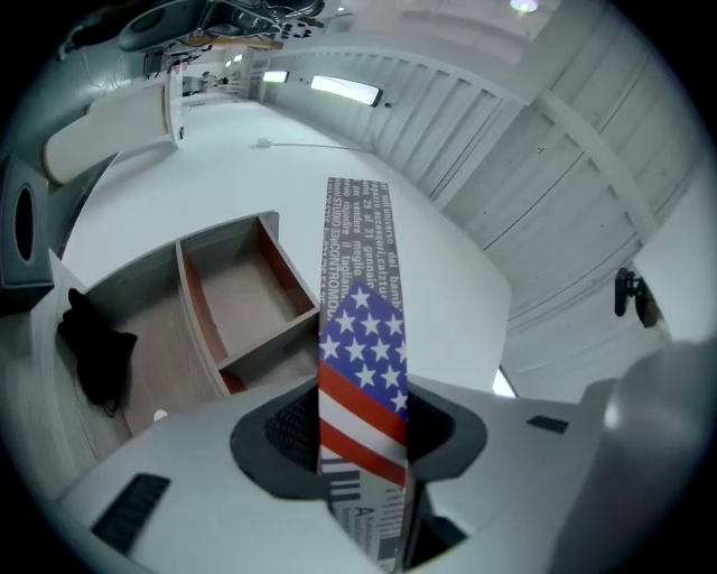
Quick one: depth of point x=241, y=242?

About 426 millimeters from the camera.

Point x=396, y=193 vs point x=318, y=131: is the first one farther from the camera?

no

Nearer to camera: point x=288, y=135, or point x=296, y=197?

point x=296, y=197

